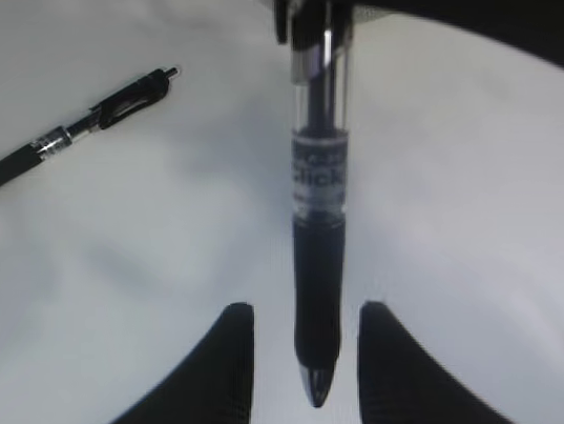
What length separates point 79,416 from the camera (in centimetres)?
26.3

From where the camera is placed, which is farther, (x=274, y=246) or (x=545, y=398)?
(x=545, y=398)

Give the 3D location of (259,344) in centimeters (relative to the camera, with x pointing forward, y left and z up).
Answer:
(30.1, 1.3, -7.7)

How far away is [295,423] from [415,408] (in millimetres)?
240

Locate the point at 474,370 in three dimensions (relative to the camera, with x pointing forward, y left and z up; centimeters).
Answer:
(34.6, -12.9, -10.6)

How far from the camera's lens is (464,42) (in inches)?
16.26

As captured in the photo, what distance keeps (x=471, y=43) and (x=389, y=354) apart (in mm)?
385

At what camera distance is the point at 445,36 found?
1.338ft

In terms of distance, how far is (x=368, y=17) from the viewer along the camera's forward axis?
37.3 centimetres

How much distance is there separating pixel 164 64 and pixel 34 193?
0.355 ft

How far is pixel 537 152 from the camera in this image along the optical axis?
1.354ft

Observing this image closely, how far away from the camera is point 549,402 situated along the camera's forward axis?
362 mm

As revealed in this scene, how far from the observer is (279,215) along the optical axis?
0.324 metres

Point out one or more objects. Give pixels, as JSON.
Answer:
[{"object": "black pen", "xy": [318, 210]}]

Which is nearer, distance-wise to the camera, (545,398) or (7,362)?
(7,362)

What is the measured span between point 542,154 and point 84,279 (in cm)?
35.2

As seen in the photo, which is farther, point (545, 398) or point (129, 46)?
point (545, 398)

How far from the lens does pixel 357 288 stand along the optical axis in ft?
1.084
